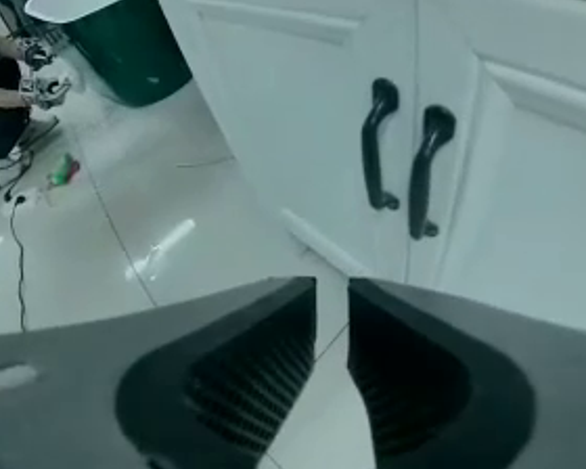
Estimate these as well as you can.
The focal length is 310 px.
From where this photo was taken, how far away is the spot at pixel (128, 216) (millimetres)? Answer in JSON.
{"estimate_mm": 997}

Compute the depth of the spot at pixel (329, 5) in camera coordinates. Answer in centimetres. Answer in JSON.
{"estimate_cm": 13.1}

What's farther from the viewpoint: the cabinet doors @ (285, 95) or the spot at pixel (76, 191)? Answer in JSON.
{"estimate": "spot at pixel (76, 191)"}

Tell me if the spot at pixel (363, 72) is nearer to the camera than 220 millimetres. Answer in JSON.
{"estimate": true}

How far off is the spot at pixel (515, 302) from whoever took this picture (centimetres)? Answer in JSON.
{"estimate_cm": 21.8}

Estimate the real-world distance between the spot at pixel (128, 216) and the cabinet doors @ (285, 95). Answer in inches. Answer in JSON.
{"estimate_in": 36.2}

